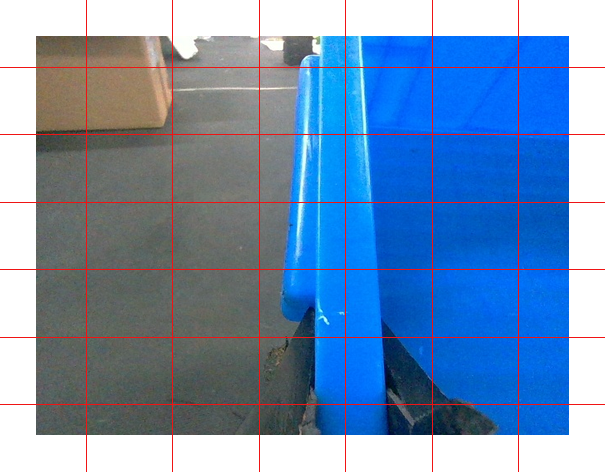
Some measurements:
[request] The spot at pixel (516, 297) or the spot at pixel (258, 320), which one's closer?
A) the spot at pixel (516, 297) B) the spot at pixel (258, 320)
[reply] A
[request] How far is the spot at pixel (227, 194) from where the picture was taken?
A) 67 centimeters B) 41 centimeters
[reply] A
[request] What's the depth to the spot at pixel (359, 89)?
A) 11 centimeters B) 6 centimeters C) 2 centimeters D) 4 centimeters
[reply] A
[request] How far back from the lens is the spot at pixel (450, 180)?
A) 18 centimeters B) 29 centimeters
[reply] B
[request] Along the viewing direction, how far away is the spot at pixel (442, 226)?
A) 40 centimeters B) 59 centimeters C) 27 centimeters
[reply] C
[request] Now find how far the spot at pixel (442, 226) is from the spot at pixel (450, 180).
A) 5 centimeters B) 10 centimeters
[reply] A
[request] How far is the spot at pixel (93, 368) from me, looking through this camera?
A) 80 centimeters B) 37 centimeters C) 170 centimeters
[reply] B
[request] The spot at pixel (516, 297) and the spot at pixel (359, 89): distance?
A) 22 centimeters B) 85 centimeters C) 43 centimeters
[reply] A
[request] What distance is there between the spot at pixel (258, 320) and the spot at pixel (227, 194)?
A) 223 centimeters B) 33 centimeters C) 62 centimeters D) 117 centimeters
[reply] B
